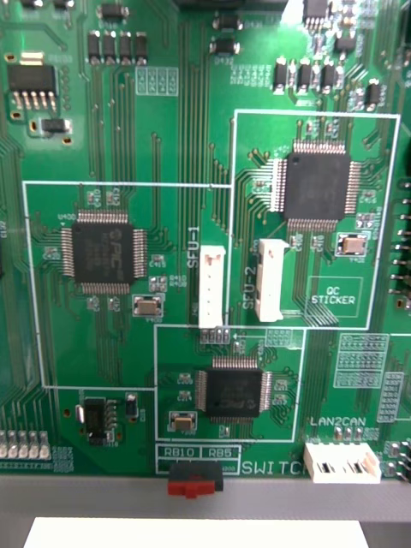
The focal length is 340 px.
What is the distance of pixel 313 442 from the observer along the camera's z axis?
0.064m

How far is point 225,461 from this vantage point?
65 millimetres

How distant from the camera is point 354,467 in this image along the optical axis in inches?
2.41

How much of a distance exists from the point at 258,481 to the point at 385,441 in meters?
0.026

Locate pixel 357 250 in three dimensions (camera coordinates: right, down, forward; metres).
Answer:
(0.026, -0.004, 0.055)

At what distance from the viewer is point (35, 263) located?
55mm

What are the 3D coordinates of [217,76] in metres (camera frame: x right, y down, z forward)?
(0.003, -0.029, 0.049)

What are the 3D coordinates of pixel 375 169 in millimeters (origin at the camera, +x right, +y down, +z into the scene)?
(27, -17, 52)

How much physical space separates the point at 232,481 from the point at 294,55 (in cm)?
7.6

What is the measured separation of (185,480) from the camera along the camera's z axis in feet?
0.198

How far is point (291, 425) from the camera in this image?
0.063m

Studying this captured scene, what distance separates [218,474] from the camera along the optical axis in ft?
0.203

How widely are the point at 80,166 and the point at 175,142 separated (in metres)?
0.015

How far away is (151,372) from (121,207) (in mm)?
29

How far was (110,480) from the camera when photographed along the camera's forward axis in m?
0.066

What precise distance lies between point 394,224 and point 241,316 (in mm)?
29

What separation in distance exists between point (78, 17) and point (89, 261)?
3.5 centimetres

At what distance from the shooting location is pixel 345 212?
0.177 feet
